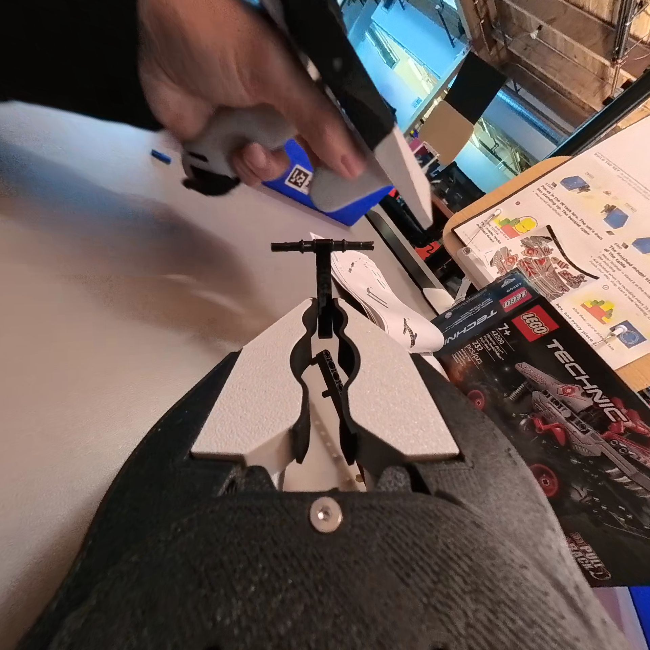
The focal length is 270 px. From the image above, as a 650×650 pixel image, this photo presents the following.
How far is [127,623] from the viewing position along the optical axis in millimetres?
38

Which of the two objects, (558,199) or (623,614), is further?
(558,199)

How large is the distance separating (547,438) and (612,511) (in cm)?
7.4

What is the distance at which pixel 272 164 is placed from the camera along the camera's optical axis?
6.58 inches

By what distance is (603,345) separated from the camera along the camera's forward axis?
356mm

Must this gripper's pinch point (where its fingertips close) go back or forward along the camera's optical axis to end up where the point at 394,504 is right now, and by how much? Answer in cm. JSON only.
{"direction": "back", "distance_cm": 10.2}

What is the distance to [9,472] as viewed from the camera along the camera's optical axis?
0.093 metres

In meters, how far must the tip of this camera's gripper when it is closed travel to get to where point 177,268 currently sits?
0.112

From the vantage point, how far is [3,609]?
78 mm

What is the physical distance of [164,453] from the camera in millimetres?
63

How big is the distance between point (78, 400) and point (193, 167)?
146 millimetres

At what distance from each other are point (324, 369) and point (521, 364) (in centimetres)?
24.7

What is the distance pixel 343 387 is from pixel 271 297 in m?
0.166

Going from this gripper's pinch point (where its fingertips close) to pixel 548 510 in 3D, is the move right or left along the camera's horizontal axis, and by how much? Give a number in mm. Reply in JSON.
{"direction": "right", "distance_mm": 44}

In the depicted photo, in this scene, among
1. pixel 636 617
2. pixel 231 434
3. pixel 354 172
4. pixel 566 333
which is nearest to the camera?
pixel 231 434

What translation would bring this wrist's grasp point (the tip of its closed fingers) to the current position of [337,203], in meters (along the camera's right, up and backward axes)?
(0.008, 0.059, -0.014)

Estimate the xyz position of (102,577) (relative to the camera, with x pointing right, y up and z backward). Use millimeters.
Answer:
(-37, -42, -45)

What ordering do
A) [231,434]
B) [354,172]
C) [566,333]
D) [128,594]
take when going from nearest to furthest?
1. [128,594]
2. [231,434]
3. [354,172]
4. [566,333]

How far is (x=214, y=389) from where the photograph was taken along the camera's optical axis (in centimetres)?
8.0

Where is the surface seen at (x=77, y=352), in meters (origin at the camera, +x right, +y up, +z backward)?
(-0.114, -0.013, -0.125)

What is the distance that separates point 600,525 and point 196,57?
471mm

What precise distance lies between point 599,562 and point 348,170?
0.422m

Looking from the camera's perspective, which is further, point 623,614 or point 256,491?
point 623,614

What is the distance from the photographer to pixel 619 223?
0.384m

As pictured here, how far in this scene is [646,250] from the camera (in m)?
0.367

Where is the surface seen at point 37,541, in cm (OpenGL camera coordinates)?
(-9.3, -7.0, -8.9)

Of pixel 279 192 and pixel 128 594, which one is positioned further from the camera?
pixel 279 192
